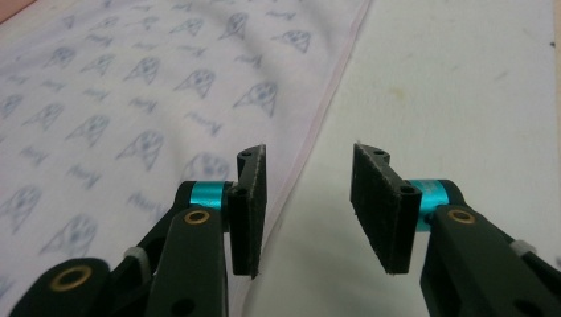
Input: For this image, determine the depth of the surface at (x=365, y=206). In cm, please. Number only.
Output: 8.8
Input: Need the farther of the surface at (x=431, y=31) and the surface at (x=314, y=24) from the camera.
Output: surface at (x=314, y=24)
Input: Say the depth of the surface at (x=392, y=37). In cm, please. Number only.
Output: 18.7
Input: Which lies at a shorter distance from the camera: the surface at (x=139, y=147) or the surface at (x=532, y=226)?
Output: surface at (x=532, y=226)
Input: camera to the surface at (x=282, y=263) distance pls
In cm, please. Number only.
Output: 12.0
